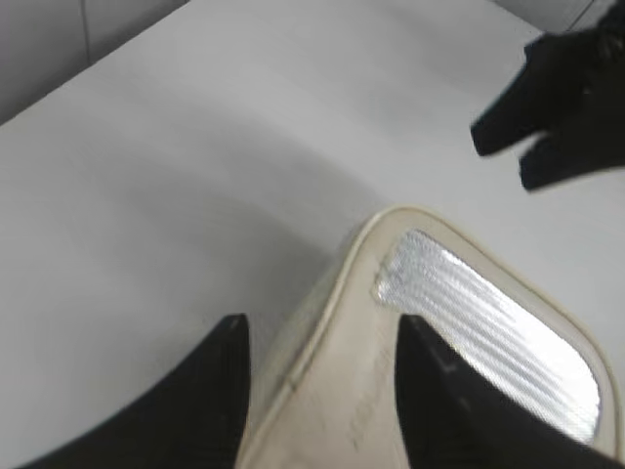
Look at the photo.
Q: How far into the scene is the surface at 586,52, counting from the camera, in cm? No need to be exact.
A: 22 centimeters
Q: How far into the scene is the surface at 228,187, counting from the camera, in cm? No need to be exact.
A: 39 centimeters
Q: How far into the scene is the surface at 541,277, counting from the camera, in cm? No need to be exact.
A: 43 centimeters
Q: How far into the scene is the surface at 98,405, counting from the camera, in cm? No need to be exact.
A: 28 centimeters
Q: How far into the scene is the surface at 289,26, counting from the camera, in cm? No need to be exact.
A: 51 centimeters
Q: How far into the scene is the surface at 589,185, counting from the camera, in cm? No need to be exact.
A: 51 centimeters
